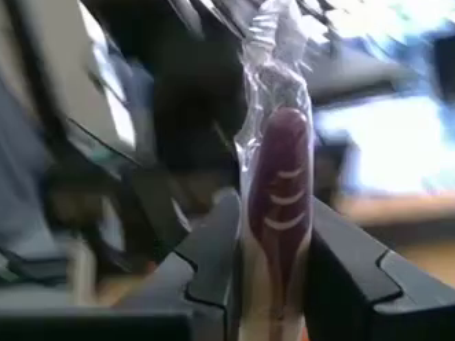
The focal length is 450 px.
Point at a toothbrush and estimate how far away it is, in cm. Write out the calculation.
Position in the image: (276, 237)
Edge pixels: (242, 244), (306, 246)
Span in pixels = sqrt((306 - 242)^2 + (246 - 244)^2) = 64 px
True span ≈ 1.2 cm
Depth = focal length * true span / span in pixels = 450 * 1.2 / 64 = 8.4 cm
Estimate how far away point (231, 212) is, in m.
0.09
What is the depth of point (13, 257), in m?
0.86
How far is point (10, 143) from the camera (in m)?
3.05
